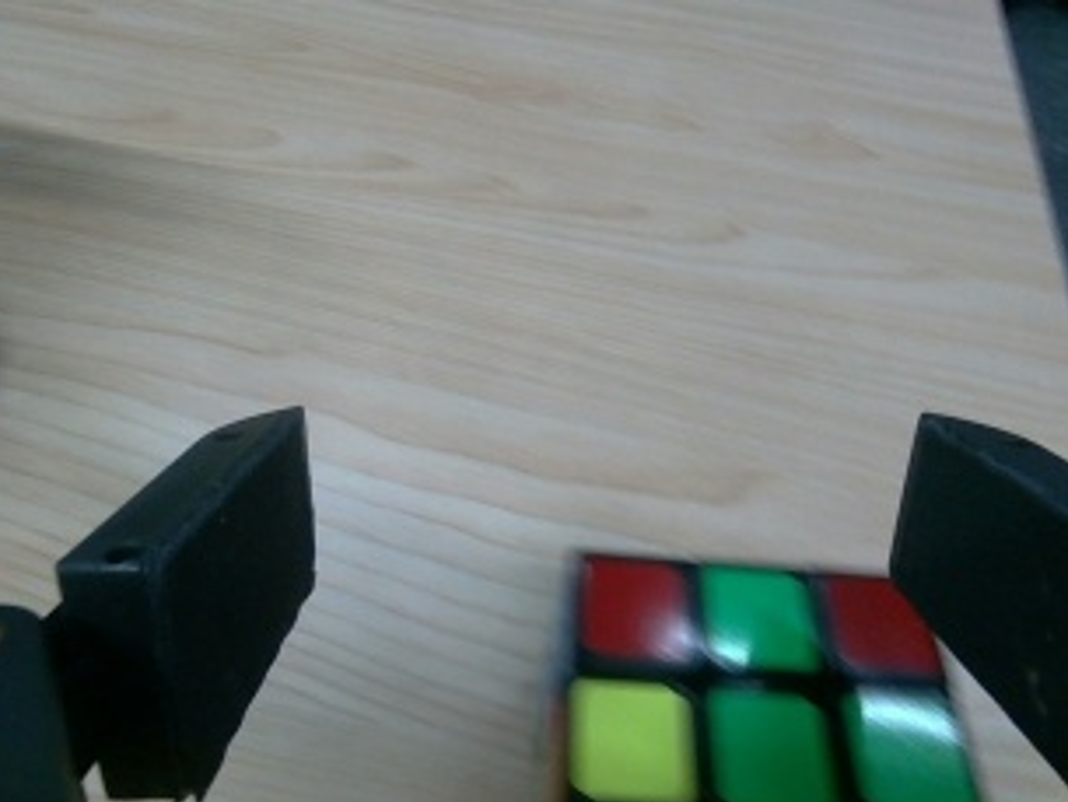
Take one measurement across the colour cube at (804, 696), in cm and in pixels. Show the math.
True size: about 5.4 cm
Endpoints: (562, 696), (947, 696)
Size in pixels = 947 - 562 = 385 px
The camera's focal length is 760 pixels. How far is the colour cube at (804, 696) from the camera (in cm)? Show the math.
Distance = focal length * true size / size in pixels = 760 * 5.4 / 385 = 10.7 cm
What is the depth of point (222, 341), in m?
0.21
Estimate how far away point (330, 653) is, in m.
0.16
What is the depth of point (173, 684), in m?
0.06
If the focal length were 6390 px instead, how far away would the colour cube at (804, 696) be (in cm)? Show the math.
Distance = focal length * true size / size in pixels = 6390 * 5.4 / 385 = 89.6 cm
